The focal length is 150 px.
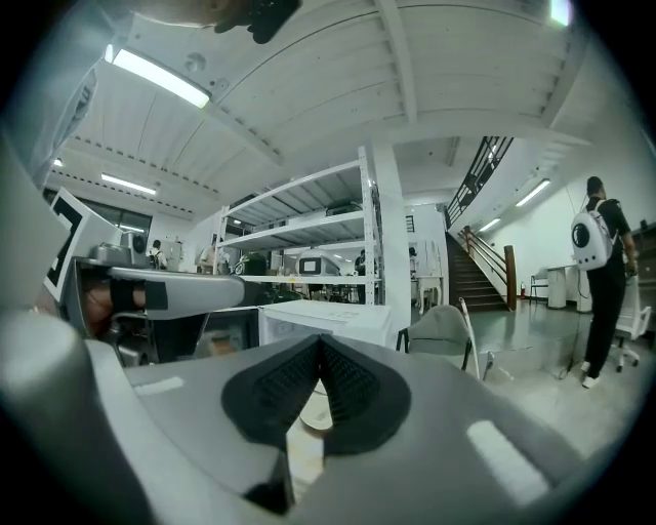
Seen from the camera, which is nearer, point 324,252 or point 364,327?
point 364,327

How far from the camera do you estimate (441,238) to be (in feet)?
8.867

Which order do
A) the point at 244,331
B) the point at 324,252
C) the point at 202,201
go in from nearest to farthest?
the point at 244,331 → the point at 324,252 → the point at 202,201

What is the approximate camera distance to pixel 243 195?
2735mm

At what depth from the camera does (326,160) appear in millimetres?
1930

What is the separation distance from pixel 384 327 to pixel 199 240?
546.0 centimetres

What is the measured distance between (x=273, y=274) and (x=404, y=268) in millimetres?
1370

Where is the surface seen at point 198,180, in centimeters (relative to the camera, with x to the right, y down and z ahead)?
(-254.8, -155.4, 235.1)

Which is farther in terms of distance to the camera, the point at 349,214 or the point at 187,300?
the point at 349,214

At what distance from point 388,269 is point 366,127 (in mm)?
1729

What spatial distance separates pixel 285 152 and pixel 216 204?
232.3 centimetres

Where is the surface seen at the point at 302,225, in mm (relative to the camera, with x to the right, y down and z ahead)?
(-183, -261, 1160)

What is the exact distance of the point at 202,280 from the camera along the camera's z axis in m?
0.089

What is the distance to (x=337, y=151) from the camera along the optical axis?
1.829 meters

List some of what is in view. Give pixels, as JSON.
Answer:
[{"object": "white backpack", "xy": [591, 241]}, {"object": "staircase", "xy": [478, 273]}]

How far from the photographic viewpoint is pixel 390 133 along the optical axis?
138.1 centimetres

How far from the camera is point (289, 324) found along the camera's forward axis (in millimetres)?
661

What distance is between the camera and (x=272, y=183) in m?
2.383
